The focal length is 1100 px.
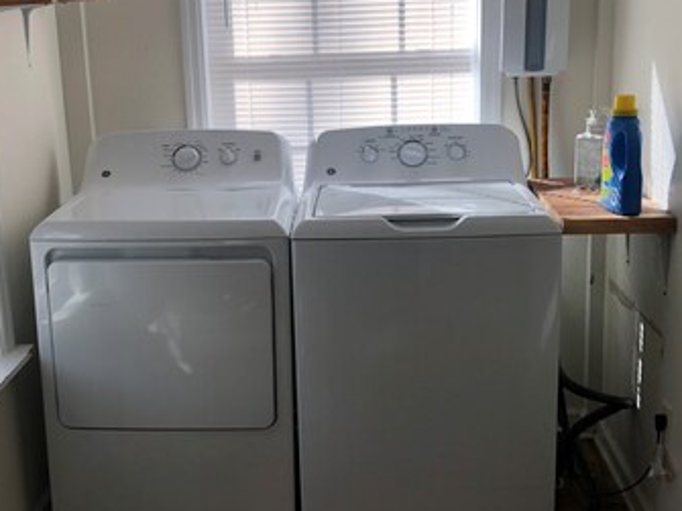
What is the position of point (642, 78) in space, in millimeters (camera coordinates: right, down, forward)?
(785, -462, 2920)

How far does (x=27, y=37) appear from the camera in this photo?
9.54 feet

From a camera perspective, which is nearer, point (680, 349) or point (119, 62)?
point (680, 349)

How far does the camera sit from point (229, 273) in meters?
2.65

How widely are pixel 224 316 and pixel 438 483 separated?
69 cm

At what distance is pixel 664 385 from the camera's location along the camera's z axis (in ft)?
8.89

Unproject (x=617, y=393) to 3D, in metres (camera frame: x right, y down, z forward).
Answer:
(0.79, 0.39, 3.17)

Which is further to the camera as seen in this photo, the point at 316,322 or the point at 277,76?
the point at 277,76

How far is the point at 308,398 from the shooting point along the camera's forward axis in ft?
8.98

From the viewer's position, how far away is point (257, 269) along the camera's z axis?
2645mm

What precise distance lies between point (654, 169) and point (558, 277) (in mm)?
438

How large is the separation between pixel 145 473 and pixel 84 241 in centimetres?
63

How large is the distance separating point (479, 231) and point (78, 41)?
139 centimetres

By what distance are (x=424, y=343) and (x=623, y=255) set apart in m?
0.76

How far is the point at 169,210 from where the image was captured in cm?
278

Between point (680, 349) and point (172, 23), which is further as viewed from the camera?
point (172, 23)

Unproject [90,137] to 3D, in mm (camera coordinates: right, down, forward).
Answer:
(-760, -358, 3298)

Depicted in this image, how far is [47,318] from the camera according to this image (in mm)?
2711

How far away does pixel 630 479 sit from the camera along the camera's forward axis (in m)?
3.08

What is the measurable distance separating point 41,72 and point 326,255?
1.04 metres

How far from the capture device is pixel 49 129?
3110 millimetres
